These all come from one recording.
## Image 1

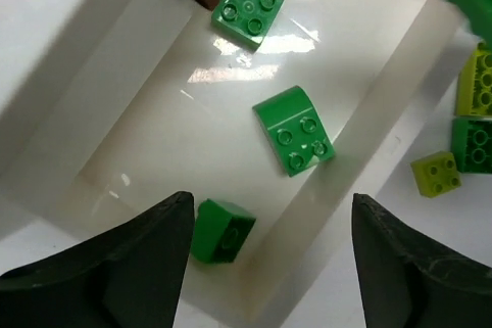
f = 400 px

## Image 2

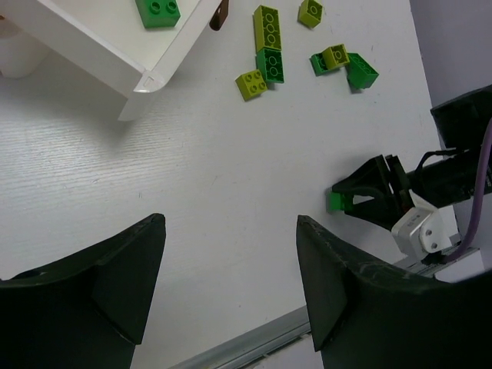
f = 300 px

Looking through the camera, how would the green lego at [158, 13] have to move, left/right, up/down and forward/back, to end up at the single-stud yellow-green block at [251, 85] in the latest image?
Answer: right by 91 mm, down by 16 mm and forward by 145 mm
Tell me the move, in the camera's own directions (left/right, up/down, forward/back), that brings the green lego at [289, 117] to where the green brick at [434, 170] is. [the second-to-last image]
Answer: right by 128 mm, down by 36 mm and forward by 109 mm
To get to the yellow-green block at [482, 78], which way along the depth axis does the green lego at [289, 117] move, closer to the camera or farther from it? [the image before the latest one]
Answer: farther
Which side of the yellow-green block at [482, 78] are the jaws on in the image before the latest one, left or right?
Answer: left
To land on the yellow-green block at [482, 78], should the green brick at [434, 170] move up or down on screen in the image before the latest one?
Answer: up
